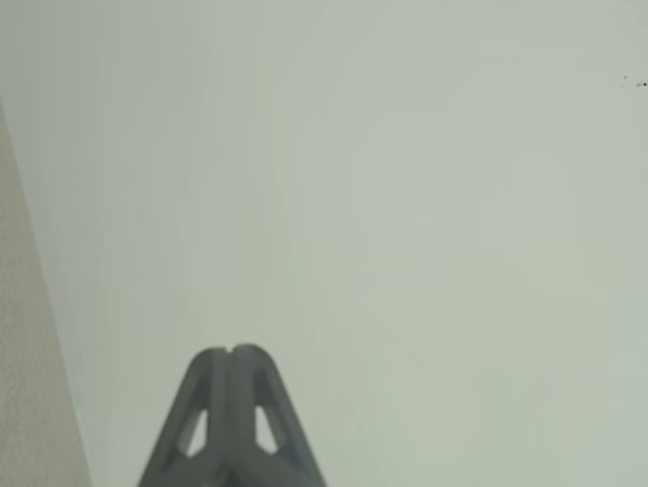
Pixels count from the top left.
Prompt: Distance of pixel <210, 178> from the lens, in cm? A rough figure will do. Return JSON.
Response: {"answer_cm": 63}

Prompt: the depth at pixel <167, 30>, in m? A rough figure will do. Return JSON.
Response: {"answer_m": 0.58}

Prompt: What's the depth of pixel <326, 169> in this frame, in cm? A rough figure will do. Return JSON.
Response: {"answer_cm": 62}

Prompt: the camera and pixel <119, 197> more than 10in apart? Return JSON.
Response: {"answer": true}

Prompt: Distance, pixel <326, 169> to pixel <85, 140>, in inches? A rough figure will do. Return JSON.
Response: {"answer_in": 9}

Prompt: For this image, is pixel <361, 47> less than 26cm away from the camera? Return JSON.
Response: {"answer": false}

